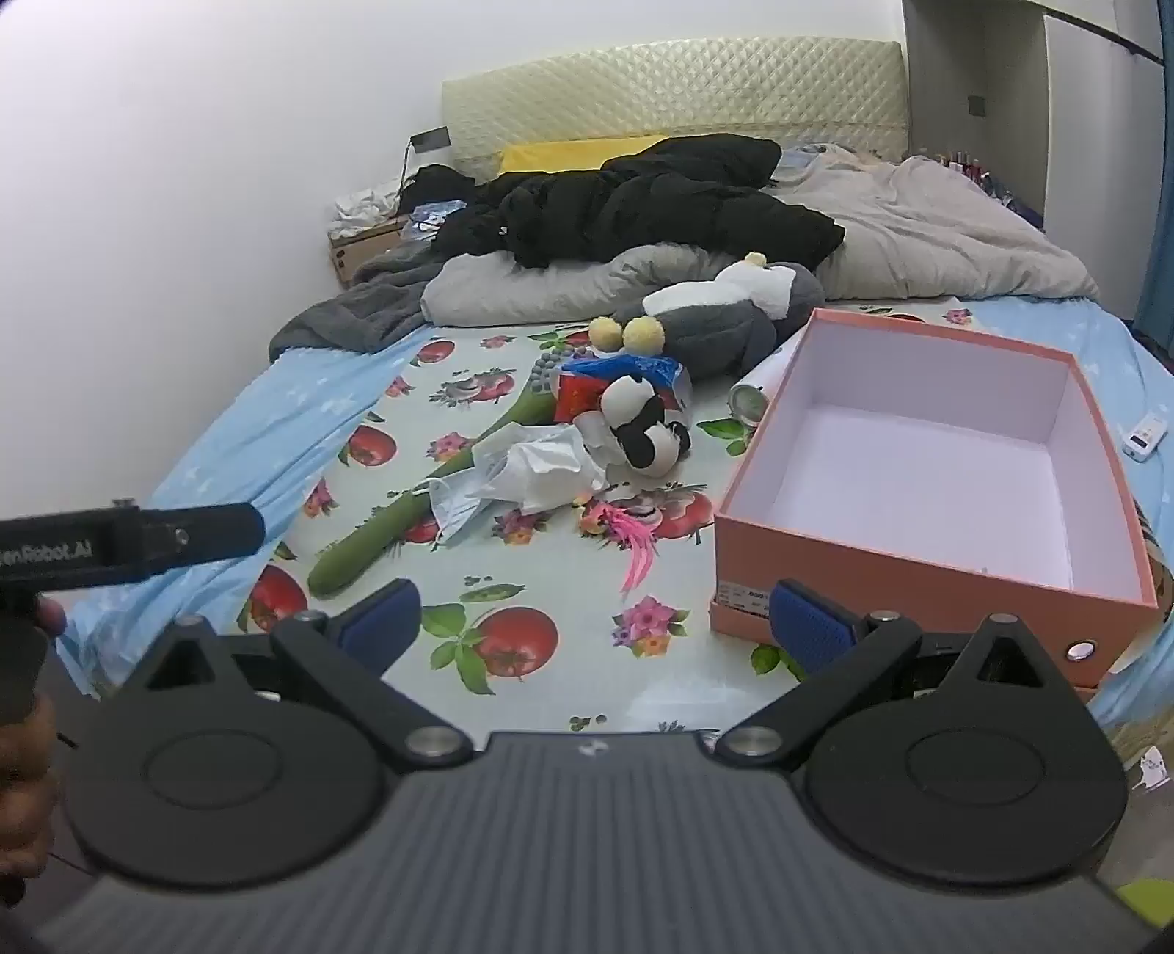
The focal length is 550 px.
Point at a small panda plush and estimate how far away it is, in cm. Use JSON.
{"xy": [654, 445], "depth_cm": 52.6}
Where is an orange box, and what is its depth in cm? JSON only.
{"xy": [935, 475], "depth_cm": 47.5}
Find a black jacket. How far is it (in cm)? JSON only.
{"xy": [690, 190], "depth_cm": 79.4}
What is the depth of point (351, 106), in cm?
170.0
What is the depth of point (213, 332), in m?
1.349
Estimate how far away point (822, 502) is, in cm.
47.6
